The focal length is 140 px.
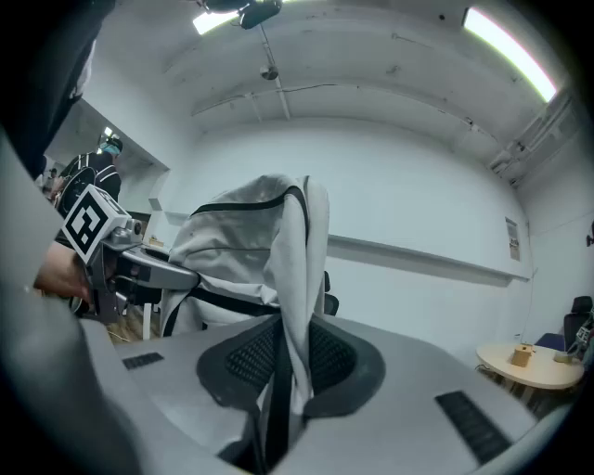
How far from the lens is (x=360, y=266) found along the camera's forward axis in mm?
1067

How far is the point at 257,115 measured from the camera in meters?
1.417

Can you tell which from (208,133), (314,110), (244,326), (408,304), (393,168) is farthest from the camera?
(208,133)

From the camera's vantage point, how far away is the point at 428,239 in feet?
2.874

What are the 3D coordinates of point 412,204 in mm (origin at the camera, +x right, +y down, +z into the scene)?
(973, -288, 978)

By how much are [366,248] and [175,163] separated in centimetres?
253.9

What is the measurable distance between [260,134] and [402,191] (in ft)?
5.404

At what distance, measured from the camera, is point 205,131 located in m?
1.669

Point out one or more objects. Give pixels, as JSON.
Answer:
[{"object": "black strap", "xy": [278, 371]}]

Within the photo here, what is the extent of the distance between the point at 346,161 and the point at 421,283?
49.63 inches

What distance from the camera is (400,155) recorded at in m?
1.099

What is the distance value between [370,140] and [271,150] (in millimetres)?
1047

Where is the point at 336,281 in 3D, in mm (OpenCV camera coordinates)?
(309, 344, 1070)

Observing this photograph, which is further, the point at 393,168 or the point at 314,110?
the point at 314,110

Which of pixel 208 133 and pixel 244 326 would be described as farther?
pixel 208 133

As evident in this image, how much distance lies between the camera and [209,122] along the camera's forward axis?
5.023ft

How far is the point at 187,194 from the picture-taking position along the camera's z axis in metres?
1.429

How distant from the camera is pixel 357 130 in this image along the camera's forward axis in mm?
1231
